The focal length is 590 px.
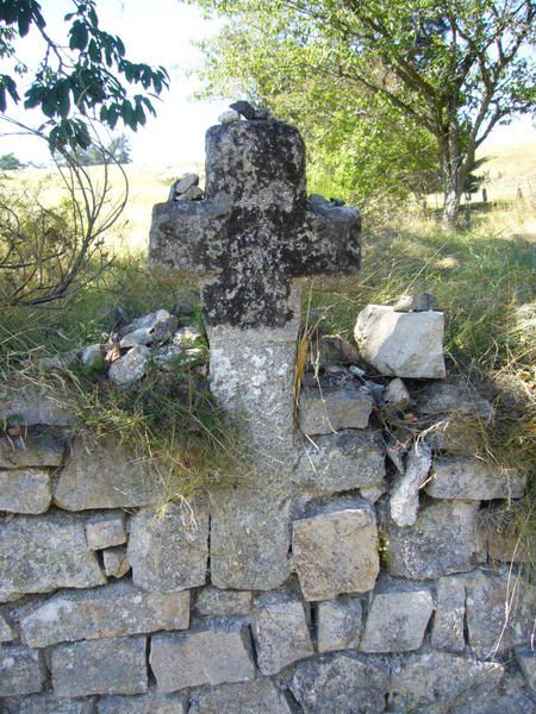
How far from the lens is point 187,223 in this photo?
6.91 ft

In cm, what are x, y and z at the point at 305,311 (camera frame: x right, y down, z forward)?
(18, -22, 285)

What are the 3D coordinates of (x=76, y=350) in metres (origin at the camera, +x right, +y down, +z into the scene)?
(-0.77, -0.03, 2.40)

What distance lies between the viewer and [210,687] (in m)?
2.37

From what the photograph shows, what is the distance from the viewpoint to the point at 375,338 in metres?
2.48

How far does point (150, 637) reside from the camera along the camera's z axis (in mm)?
2342

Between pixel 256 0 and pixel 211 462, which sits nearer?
pixel 211 462

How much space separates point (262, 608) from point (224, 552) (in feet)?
0.90

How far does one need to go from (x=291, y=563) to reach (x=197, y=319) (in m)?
1.11

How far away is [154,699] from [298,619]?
656 mm

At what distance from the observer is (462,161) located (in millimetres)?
8586

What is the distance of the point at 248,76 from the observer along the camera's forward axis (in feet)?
29.3

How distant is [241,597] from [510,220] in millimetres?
6218

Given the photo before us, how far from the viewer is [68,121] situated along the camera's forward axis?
298 centimetres

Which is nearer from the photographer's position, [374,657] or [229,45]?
[374,657]

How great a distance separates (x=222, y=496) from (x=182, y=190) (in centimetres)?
116

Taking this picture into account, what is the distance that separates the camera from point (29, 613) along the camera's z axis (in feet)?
7.52

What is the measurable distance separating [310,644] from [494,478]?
97 cm

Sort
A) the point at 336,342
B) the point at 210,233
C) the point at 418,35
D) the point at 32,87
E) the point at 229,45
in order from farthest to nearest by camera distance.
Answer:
1. the point at 229,45
2. the point at 418,35
3. the point at 32,87
4. the point at 336,342
5. the point at 210,233

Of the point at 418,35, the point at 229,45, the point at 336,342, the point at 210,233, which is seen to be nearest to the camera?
the point at 210,233

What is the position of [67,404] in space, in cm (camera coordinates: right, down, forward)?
(-73, 17, 218)

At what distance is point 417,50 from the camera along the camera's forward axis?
7898 millimetres
